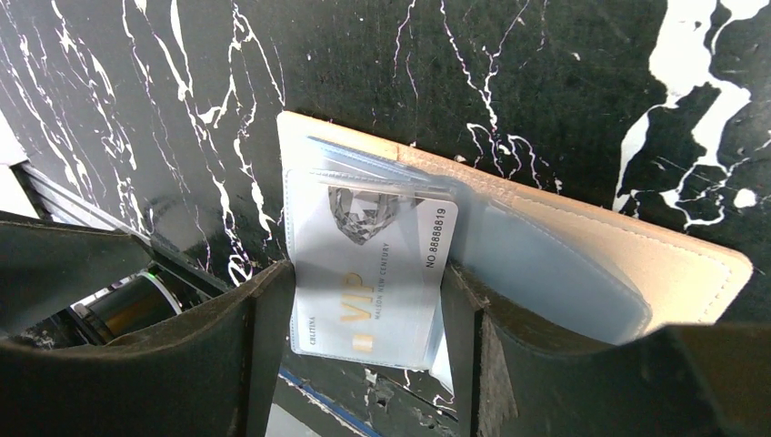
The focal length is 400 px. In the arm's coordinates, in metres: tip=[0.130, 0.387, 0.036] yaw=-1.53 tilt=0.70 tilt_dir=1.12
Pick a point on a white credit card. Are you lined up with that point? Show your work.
White credit card: at (367, 236)
Going straight down, the gripper lands at: (365, 269)
Error right in the picture ≈ 0.004 m
Error up in the picture ≈ 0.019 m
Picture right, in the arm's axes = (cos(yaw), sin(yaw)) = (cos(-1.53), sin(-1.53)) = (0.041, -0.999)
Picture up, in the arm's axes = (-sin(yaw), cos(yaw)) = (0.999, 0.041)
Move = error right * picture right + error up * picture up = 0.004 * (0.041, -0.999) + 0.019 * (0.999, 0.041) = (0.019, -0.003) m
Target = tip + move = (0.130, 0.387) + (0.019, -0.003) = (0.149, 0.384) m
Distance to move = sqrt(0.019^2 + (-0.003)^2) = 0.019 m
Lined up (within 0.02 m)? 0.019 < 0.02, so yes
